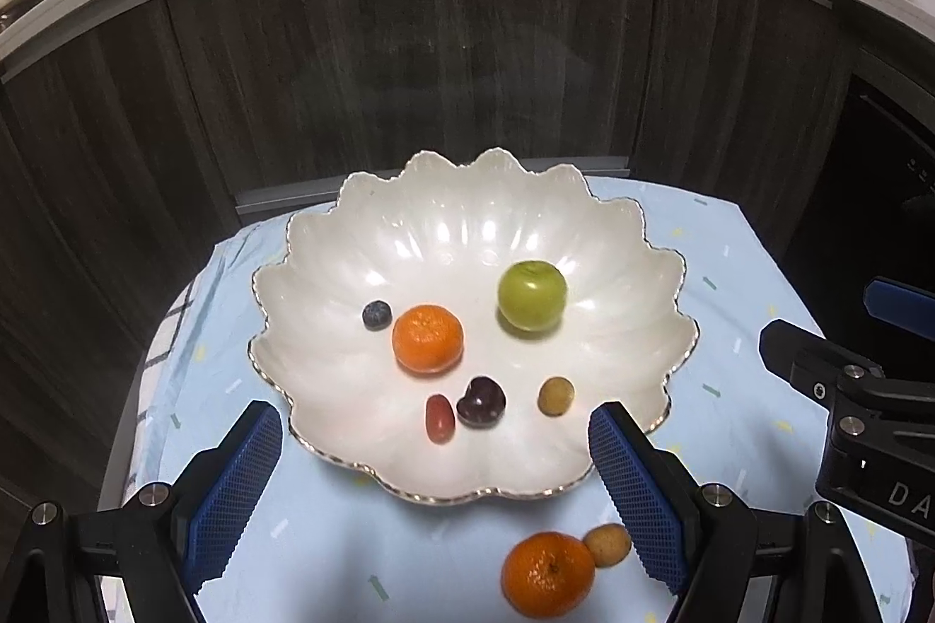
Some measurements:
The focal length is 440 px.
(1) If this image had been mistakenly mirrored left-to-right, on which side of the green apple would the blueberry appear, left or right?
Solution: right
(2) To hide the part of the white scalloped bowl at (x=610, y=261), which half of the photo should you cover, the left or right?
Solution: right
(3) When the blueberry is pulled away from the green apple, which side of the blueberry goes first, left or right?
Solution: left
